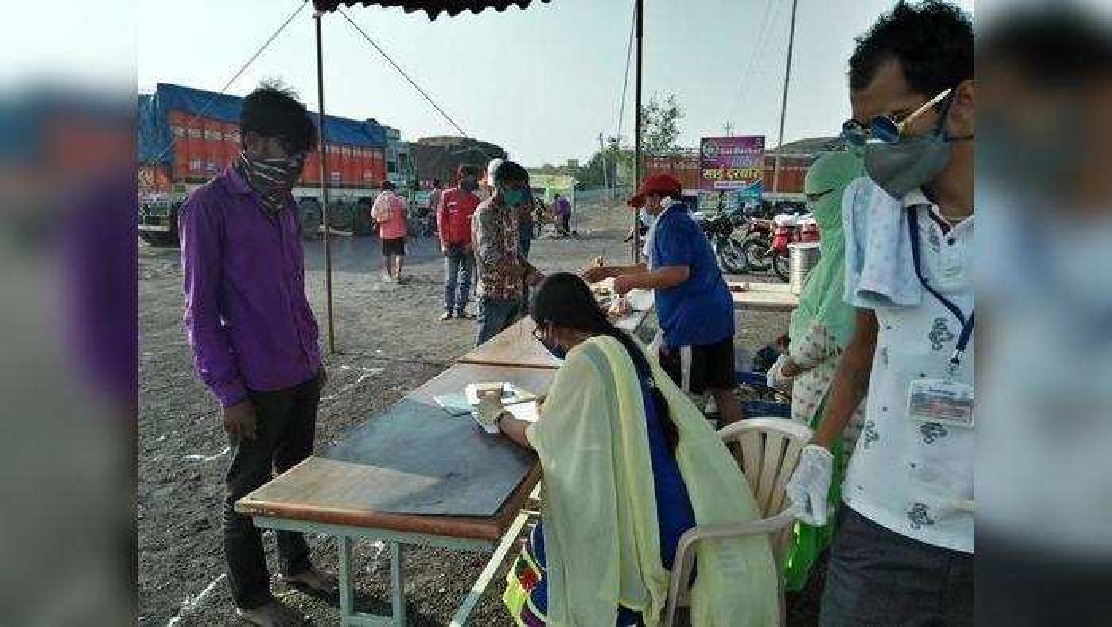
farther of the id card lanyard at x=940, y=298 and the grey trousers at x=255, y=471 = The grey trousers.
Distance (the man's face mask at x=909, y=156, the id card lanyard at x=940, y=298) = 1.0 feet.
the man's face mask at x=909, y=156 z-depth = 5.6 feet.
